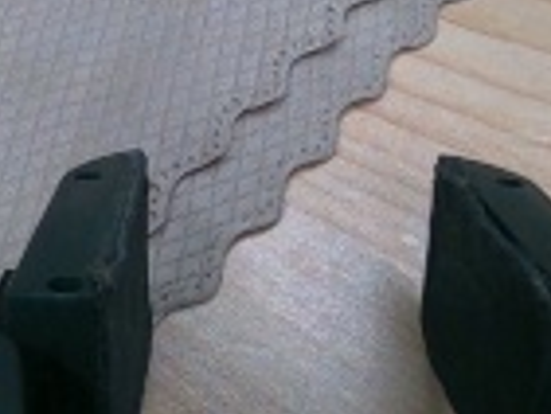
What's the 3D distance the point at (1, 29) to the point at (95, 345) in millimeters? Roughly is fine. Digits only.
=> 78
What's the 3D distance the point at (193, 162) to the point at (291, 396) in millimeters? Roughly is fine. Digits only.
=> 37
What's the 3D distance the point at (377, 197) to the point at (474, 244) in millimeters? Roughly is fine. Digits only.
=> 38
Please tell me the depth of the point at (95, 345) as seen from the camera. Report lengths in millimeters. Roughly is fine. Digits only.
=> 69
distance camera the point at (1, 29)
Report lengths in millimeters. Roughly is fine. Digits only.
=> 131
Tell me how far into the scene the point at (318, 369) sits, measured from the camera. Report lengths in millimeters. Roughly is fine. Digits only.
=> 108
How far off is the point at (291, 396) from whoever took this picture in millimeters? Roughly is fine. Digits only.
=> 106
the point at (193, 162) further from lens than the point at (474, 244)
=> Yes.
